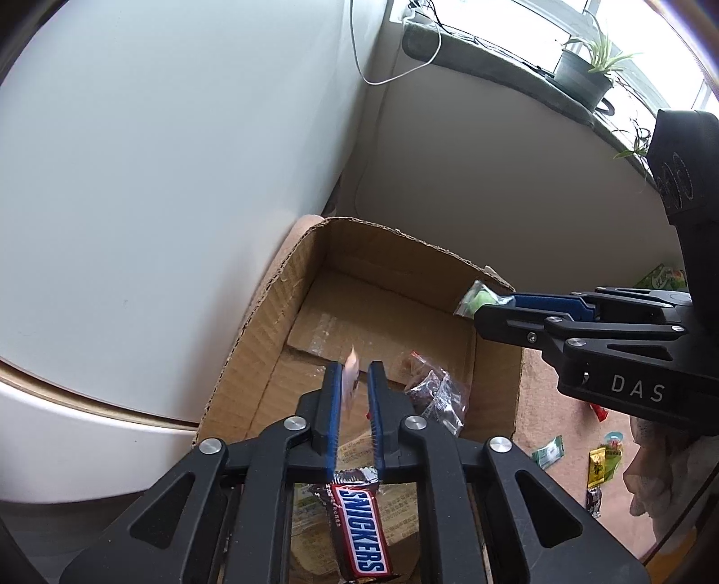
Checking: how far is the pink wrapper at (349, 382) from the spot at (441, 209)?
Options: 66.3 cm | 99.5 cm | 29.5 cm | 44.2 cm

66.3 cm

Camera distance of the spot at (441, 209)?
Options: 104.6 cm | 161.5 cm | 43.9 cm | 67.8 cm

67.8 cm

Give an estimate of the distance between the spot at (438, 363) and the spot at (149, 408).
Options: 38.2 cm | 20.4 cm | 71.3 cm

20.4 cm

